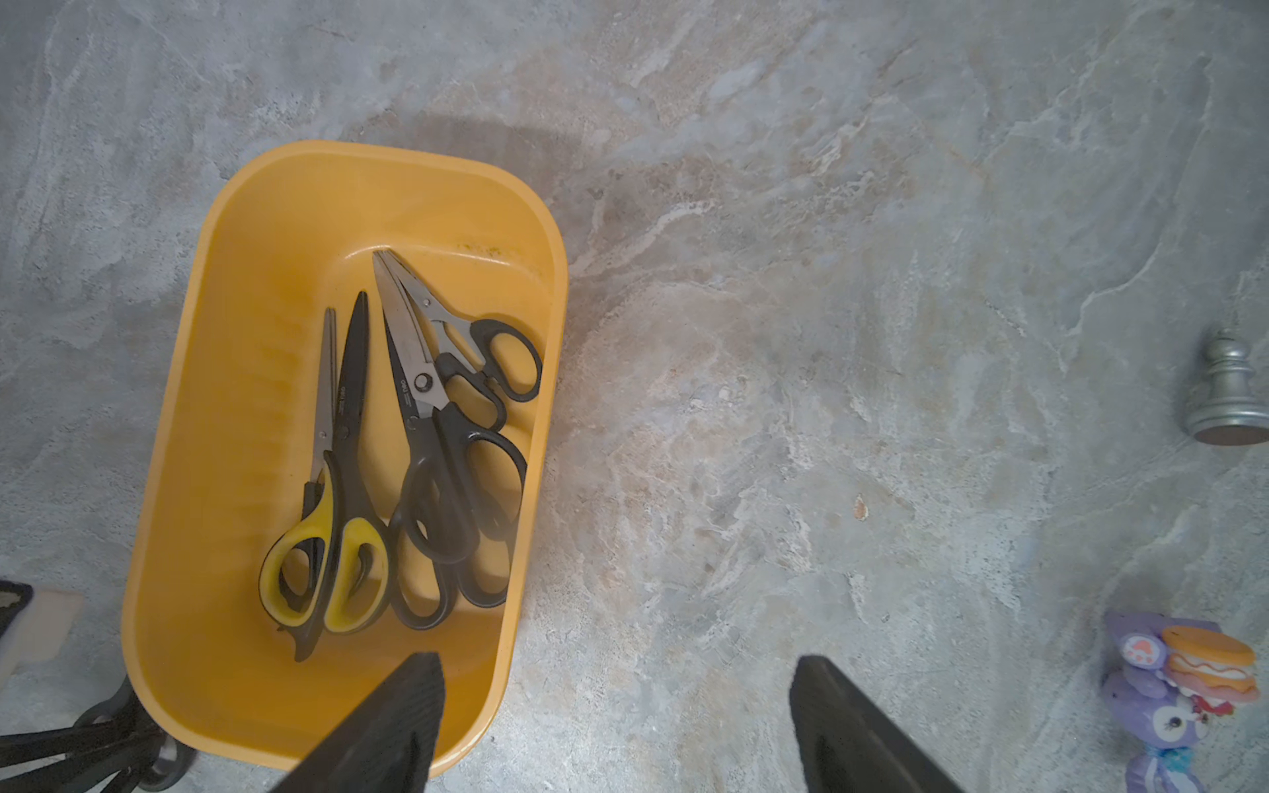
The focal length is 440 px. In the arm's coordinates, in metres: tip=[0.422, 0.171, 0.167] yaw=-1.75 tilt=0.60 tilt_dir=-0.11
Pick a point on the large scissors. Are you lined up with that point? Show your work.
Large scissors: pixel (337, 538)
Going straight down, the gripper lands at: (629, 557)
Gap right in the picture ≈ -0.156 m
Gap up in the picture ≈ 0.010 m
Picture right, in the arm's axes = (cos(yaw), sin(yaw)) = (cos(-1.75), sin(-1.75)) = (-0.178, -0.984)
Picture up, in the arm's axes = (-sin(yaw), cos(yaw)) = (0.984, -0.178)
Move = gap right * picture right + gap up * picture up = -0.156 * (-0.178, -0.984) + 0.010 * (0.984, -0.178) = (0.038, 0.152) m
Target = tip + move = (0.422, 0.171) + (0.038, 0.152) = (0.460, 0.323) m
Length of the move = sqrt(0.038^2 + 0.152^2) = 0.157 m
Lined up (within 0.02 m)? 0.157 >= 0.02, so no
